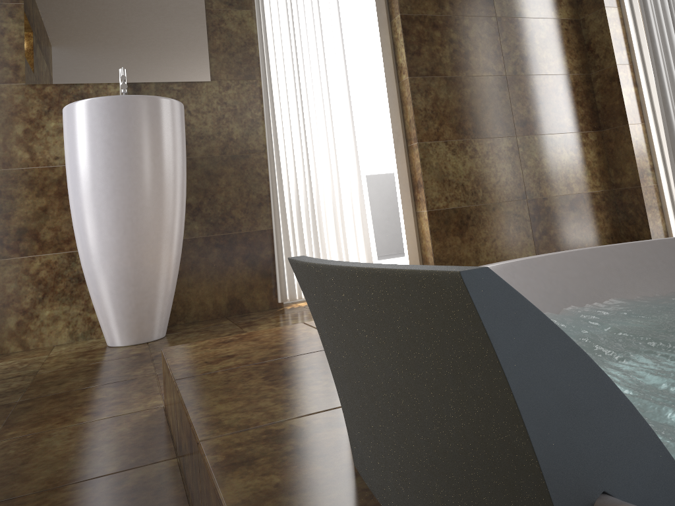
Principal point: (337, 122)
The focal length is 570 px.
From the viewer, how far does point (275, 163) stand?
2.70 meters

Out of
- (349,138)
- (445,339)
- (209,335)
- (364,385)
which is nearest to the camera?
(445,339)

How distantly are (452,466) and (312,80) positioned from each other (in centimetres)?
252

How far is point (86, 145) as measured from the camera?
2066mm

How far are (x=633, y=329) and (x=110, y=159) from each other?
1.70 metres

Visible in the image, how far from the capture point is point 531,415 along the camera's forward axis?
0.93 feet

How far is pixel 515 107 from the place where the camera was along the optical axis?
3267mm

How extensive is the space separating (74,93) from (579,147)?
8.99 feet

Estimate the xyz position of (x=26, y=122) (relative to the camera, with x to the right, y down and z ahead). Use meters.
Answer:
(-1.30, 0.00, 2.37)

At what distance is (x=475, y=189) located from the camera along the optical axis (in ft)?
10.1

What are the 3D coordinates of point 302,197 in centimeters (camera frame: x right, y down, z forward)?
(-17, 36, 267)

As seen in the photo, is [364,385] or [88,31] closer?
[364,385]

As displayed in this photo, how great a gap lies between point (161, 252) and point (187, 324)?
48 centimetres

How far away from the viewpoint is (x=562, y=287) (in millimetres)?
1459

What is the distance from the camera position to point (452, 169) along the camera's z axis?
3039 mm

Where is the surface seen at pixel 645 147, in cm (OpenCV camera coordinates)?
(178, 15, 328)

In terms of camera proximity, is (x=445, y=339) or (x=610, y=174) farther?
(x=610, y=174)

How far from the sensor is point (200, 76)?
105 inches

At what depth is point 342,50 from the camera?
9.52 feet

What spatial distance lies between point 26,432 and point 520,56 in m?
2.96

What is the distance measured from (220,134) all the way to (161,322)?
871 mm

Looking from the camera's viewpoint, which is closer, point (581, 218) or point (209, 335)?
point (209, 335)

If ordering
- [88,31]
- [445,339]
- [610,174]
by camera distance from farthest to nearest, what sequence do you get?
[610,174], [88,31], [445,339]
